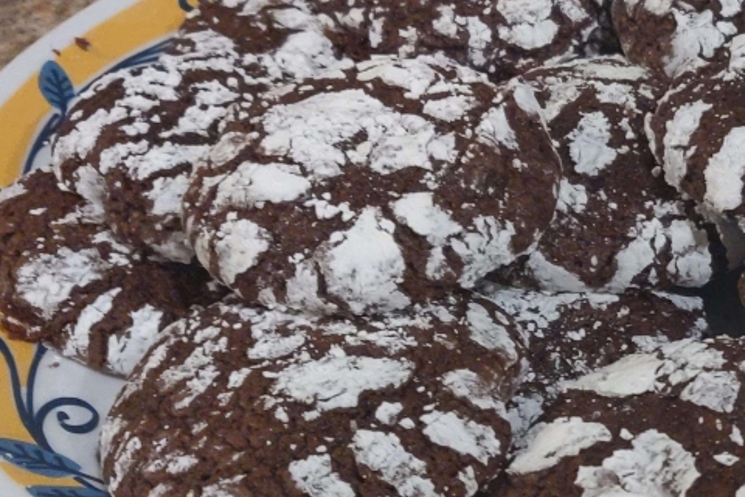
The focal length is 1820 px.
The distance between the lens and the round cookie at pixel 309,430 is 11 in.
